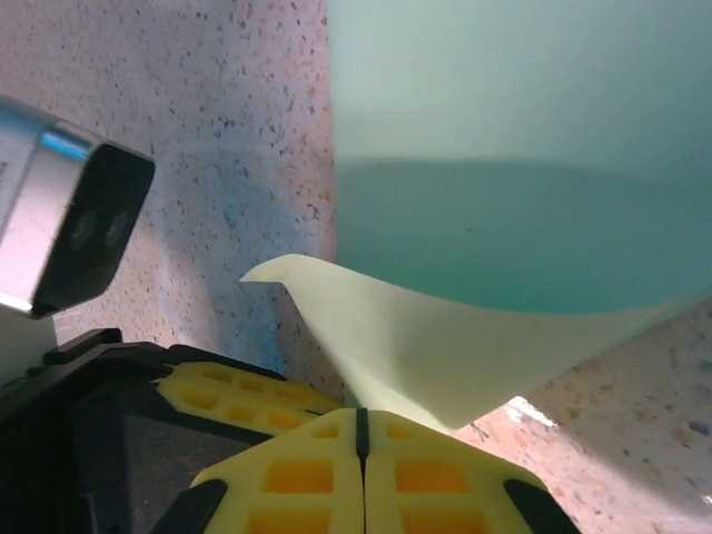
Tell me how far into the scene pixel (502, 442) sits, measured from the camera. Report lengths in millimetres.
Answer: 104 mm
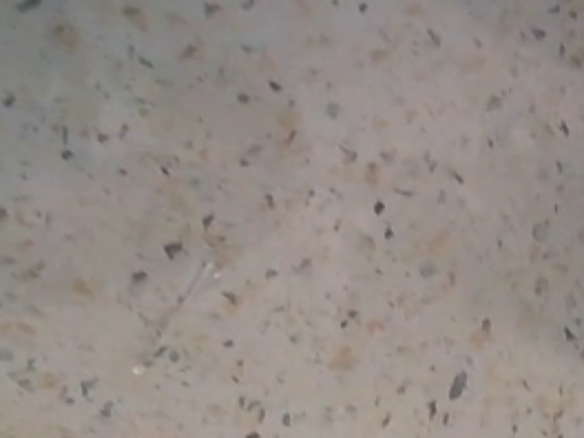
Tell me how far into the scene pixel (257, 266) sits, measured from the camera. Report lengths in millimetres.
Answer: 148 mm
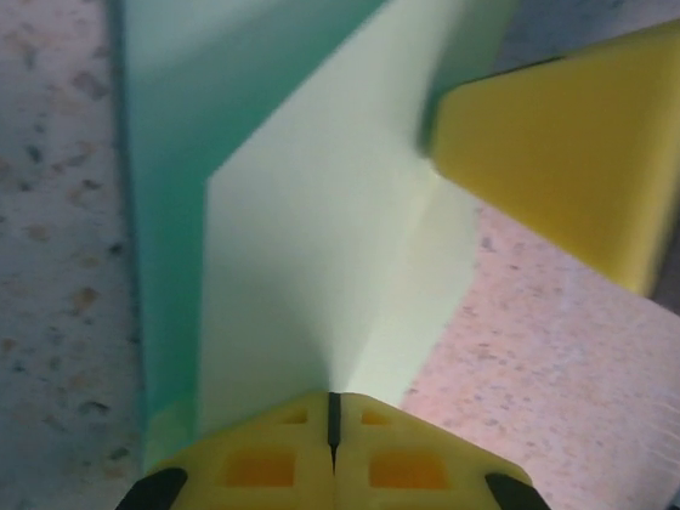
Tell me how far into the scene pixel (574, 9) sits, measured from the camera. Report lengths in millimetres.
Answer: 148 mm
